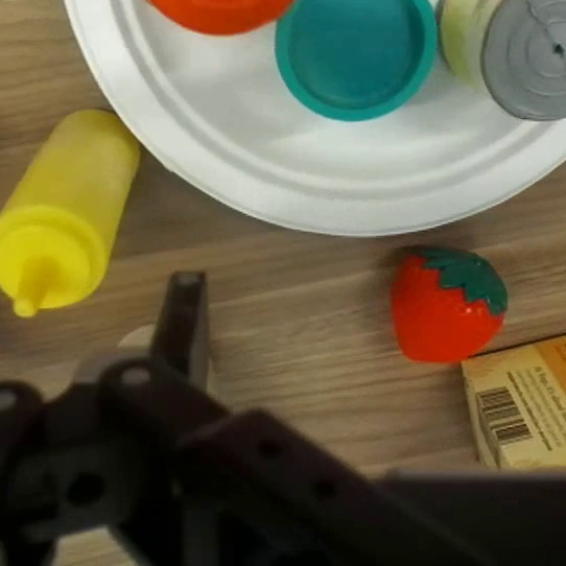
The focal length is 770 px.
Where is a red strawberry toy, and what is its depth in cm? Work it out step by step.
Position in the image: (446, 310)
Edge pixels: (390, 304), (508, 304)
Span in pixels = 508 - 390 = 118 px
True span: about 4.5 cm
Distance = focal length * true span / span in pixels = 770 * 4.5 / 118 = 29.4 cm
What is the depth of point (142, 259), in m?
0.324
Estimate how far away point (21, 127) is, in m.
0.300
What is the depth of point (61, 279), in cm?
22.1
